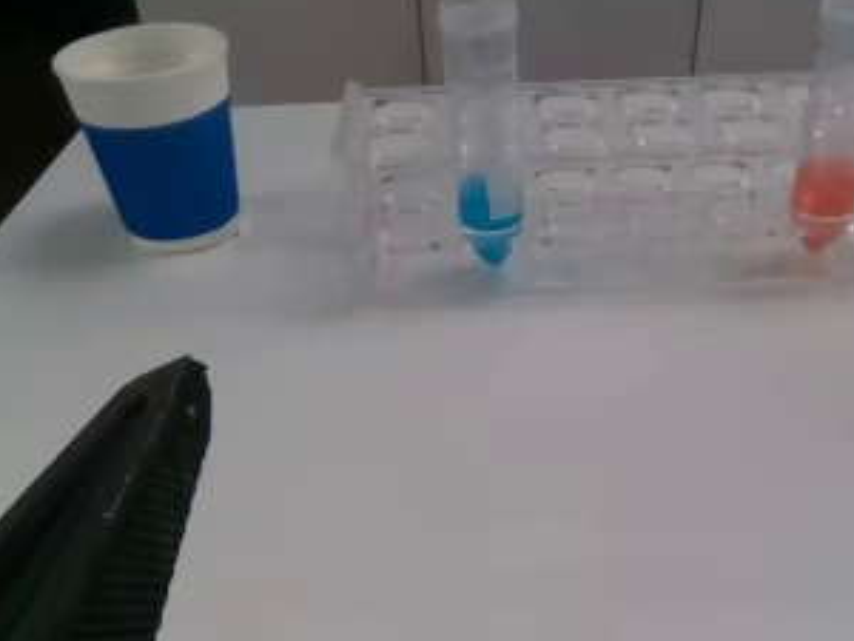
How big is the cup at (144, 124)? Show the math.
Actual span ≈ 10.7 cm
Endpoints: (137, 27), (154, 249)
Span in pixels = √((154 - 137)² + (249 - 27)²) = 223 px
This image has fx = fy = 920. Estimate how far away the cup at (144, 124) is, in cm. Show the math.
Distance from the camera = focal length · actual span / span in pixels = 920 · 10.7 / 223 = 44.1 cm
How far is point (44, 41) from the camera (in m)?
2.948
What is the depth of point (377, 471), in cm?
34.0
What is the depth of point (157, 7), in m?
1.094
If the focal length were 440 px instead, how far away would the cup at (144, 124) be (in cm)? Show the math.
Distance from the camera = focal length · actual span / span in pixels = 440 · 10.7 / 223 = 21.1 cm
